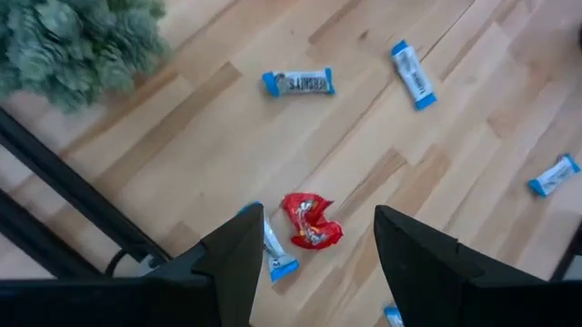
3D distance between point (334, 144) and the red sweet at (309, 221) = 0.102 metres
lens-to-red sweet at (309, 221) distance = 0.337 metres
point (170, 145) depth value = 0.325 metres
greater camera distance (point (76, 77), point (430, 275)) = point (76, 77)
depth reading for point (282, 67) = 0.366 metres
point (253, 59) distance from lens = 0.357 metres
sensor-to-point (334, 144) distance = 0.372 metres
point (259, 36) depth from viewpoint = 0.362 metres
